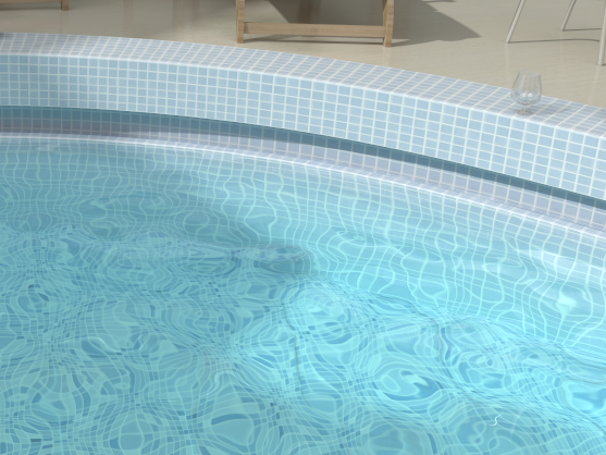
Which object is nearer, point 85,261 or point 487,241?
point 85,261

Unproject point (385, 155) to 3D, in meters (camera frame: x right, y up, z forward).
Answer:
(0.31, 0.27, 3.62)

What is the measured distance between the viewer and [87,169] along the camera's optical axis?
11.2 ft

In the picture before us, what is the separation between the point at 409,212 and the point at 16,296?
138cm

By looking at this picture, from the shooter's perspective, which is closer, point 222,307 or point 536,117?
point 222,307

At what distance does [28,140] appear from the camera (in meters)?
3.62

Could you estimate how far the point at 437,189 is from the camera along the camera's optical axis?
3.50 m

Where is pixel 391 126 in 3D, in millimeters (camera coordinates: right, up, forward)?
(313, 360, 3463)

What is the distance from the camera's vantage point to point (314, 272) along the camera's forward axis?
282 cm

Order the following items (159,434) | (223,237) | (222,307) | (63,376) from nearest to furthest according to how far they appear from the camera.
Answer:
(159,434)
(63,376)
(222,307)
(223,237)

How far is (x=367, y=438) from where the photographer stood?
6.95 feet

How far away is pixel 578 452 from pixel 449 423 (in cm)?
27

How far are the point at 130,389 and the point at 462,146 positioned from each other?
1648 mm

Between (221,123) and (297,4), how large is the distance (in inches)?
67.8

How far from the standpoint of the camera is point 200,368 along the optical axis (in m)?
2.30

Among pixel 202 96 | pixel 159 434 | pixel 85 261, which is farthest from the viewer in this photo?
pixel 202 96

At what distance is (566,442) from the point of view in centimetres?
218

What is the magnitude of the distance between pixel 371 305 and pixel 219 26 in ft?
7.56

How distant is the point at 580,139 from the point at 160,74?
4.95ft

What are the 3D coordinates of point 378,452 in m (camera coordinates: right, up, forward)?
(0.15, -0.47, 2.08)

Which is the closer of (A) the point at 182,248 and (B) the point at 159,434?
(B) the point at 159,434

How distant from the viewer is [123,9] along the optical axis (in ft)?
15.7

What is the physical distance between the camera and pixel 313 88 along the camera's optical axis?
3508 mm
